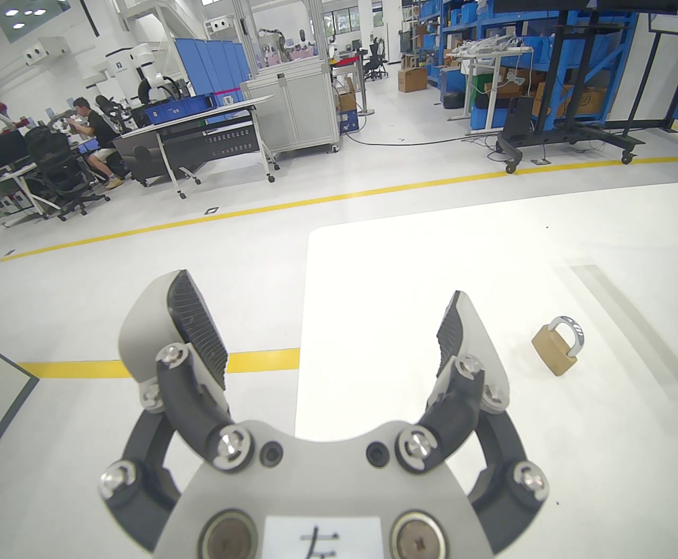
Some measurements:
### Order the padlock seen at (553, 350) and the spot at (355, 160) by distance to the camera: which is closest? Use a full sentence.
The nearer to the camera, of the padlock seen at (553, 350) and the spot at (355, 160), is the padlock seen at (553, 350).

### Order the spot at (90, 449) and the spot at (72, 165) by distance to the camera: which is closest? Use a full sentence.
The nearer to the camera, of the spot at (90, 449) and the spot at (72, 165), is the spot at (90, 449).

### Order the spot at (565, 155) and the spot at (540, 24) by distance to the camera: which is closest? Use a full sentence.
The nearer to the camera, of the spot at (565, 155) and the spot at (540, 24), is the spot at (565, 155).

### Order the spot at (389, 343) and the spot at (251, 108) by distance to the camera: which is closest? Use a full sentence.
The nearer to the camera, of the spot at (389, 343) and the spot at (251, 108), is the spot at (389, 343).

